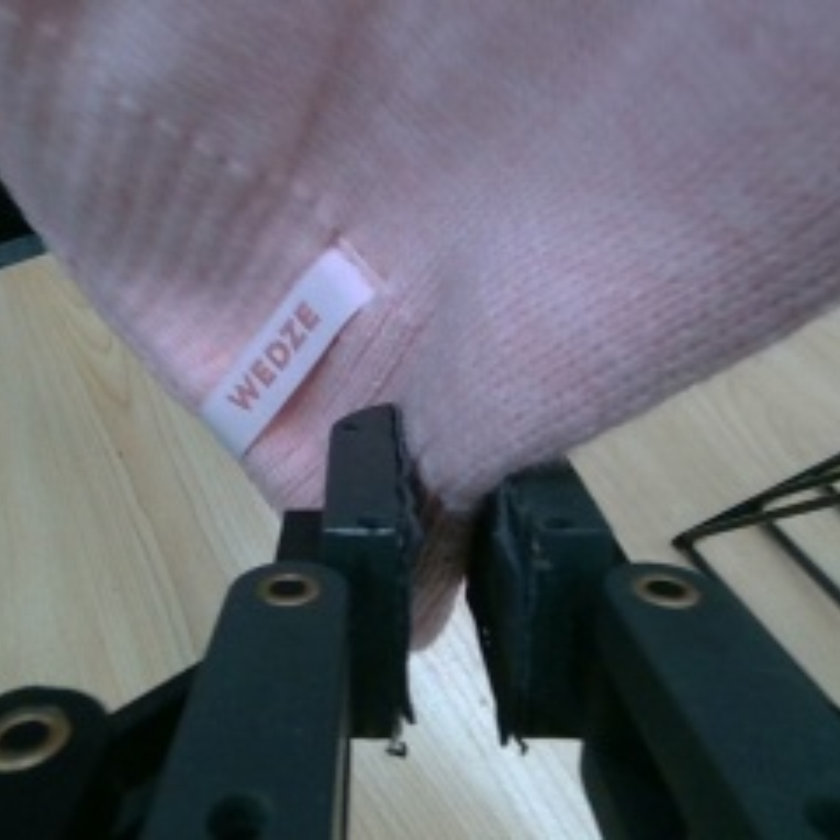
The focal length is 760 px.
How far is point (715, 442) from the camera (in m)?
0.30
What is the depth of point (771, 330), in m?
0.08
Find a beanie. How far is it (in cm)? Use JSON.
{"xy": [607, 211], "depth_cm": 9.1}
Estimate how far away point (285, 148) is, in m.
0.12
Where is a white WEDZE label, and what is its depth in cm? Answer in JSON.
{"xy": [288, 351], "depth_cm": 14.3}
